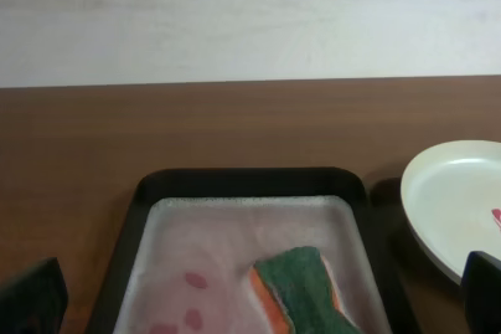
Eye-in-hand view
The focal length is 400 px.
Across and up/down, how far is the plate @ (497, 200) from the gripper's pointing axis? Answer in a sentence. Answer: In the tool frame, pointing the fingers straight at the plate @ (497, 200) calls for a shift of 207 millimeters right and 139 millimeters down.
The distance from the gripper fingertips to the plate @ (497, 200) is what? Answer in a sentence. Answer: The plate @ (497, 200) lies roughly 336 millimeters from the fingertips.
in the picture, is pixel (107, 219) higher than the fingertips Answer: Yes.
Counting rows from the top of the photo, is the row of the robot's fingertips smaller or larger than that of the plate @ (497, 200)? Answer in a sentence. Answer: The row number is larger for the robot's fingertips.
